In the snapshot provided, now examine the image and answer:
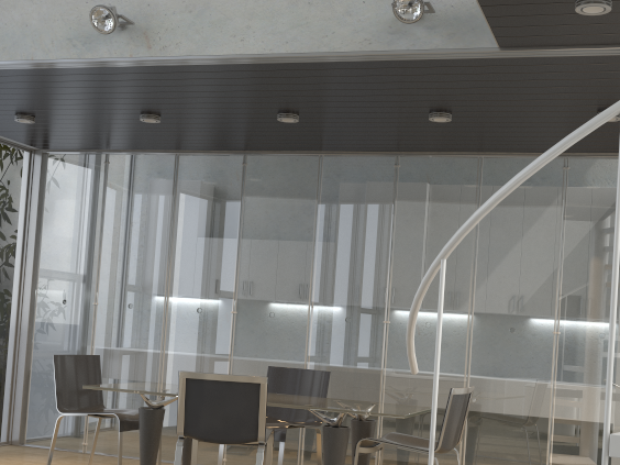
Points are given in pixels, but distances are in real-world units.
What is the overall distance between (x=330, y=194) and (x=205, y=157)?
1.19 m

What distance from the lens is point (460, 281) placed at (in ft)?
25.2

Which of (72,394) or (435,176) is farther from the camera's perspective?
(435,176)

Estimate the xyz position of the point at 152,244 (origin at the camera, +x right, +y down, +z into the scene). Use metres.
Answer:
(-1.38, 0.11, 8.58)

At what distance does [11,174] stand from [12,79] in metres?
2.58

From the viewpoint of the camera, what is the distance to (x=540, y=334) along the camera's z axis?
7379mm

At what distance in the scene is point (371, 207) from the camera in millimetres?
7943

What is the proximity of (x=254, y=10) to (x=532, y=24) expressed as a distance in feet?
5.27

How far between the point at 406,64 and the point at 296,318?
10.6 feet

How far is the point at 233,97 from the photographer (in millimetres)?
6414

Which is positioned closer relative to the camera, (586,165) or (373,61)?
(373,61)

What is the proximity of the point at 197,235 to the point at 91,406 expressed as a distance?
186 cm

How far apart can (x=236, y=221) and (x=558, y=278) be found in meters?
2.71

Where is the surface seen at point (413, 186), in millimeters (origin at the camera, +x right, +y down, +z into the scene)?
(834, -368, 7845)

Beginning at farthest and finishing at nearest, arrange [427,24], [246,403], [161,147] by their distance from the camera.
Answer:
1. [161,147]
2. [246,403]
3. [427,24]

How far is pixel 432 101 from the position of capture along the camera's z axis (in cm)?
614

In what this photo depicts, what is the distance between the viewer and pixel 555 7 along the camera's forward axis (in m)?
4.30

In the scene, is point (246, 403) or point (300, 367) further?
point (300, 367)

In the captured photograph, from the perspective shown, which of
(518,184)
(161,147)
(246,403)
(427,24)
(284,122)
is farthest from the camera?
(161,147)

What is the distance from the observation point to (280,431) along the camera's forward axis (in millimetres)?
6700

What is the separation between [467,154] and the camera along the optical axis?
25.4 feet

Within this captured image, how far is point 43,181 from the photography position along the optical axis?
9.05 m

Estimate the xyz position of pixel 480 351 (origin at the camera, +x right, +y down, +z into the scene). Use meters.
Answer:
(1.34, 0.93, 7.55)
